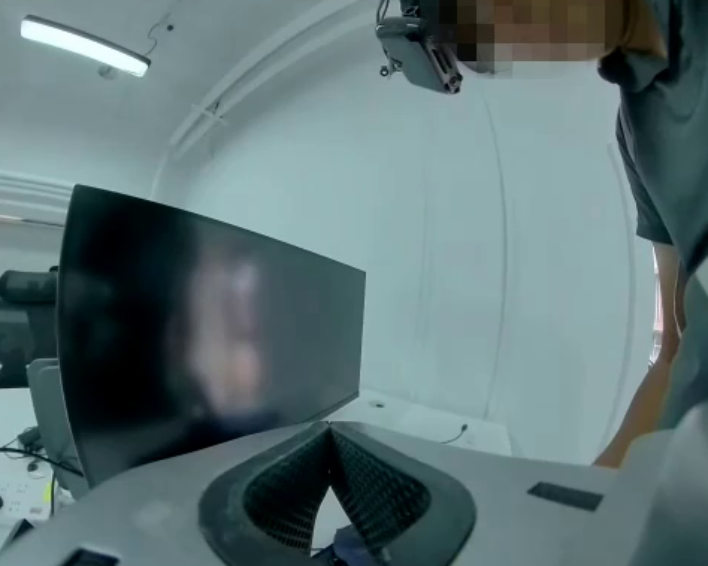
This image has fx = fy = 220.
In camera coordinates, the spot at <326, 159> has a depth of 130.7 cm.
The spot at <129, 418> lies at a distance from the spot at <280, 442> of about 22.6 cm.
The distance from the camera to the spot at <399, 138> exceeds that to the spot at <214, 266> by 82.5 cm.
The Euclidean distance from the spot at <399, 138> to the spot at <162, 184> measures 265.8 cm.
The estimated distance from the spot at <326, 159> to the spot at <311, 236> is 50.6 cm.
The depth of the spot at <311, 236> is 125.8 cm.
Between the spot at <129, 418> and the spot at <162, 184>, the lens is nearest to the spot at <129, 418>.
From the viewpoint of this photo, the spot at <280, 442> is 7.4 cm away.
